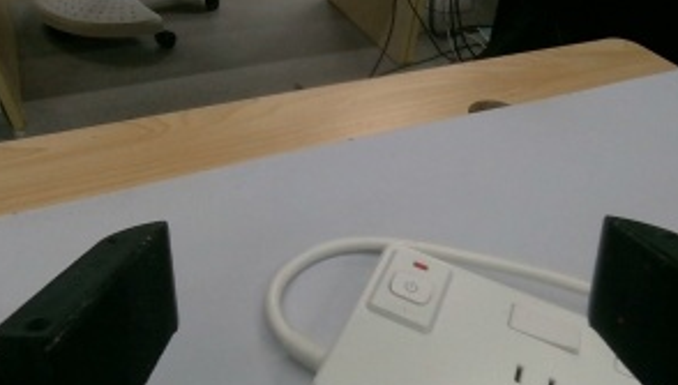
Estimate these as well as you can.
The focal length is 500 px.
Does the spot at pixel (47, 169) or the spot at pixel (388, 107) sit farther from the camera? the spot at pixel (388, 107)
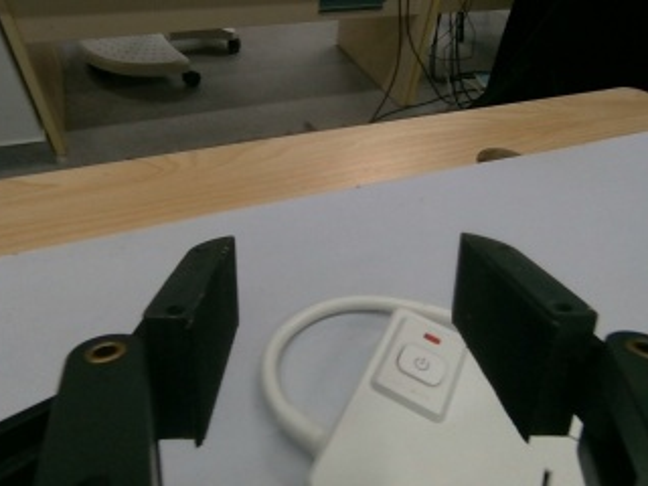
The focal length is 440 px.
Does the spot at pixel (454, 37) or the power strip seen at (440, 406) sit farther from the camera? the spot at pixel (454, 37)
